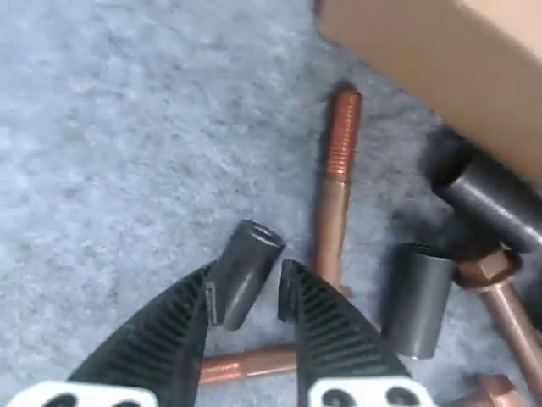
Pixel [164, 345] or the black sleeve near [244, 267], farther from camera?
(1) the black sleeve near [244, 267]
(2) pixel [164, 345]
(1)
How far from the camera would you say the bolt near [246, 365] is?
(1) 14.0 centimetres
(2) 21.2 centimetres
(1)
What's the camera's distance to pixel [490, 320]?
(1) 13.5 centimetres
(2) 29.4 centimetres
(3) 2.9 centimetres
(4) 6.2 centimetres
(1)
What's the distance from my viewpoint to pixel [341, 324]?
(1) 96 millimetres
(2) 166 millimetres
(1)
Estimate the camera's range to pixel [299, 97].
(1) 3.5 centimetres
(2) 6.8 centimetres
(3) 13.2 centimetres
(3)
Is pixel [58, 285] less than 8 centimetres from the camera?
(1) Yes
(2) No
(2)
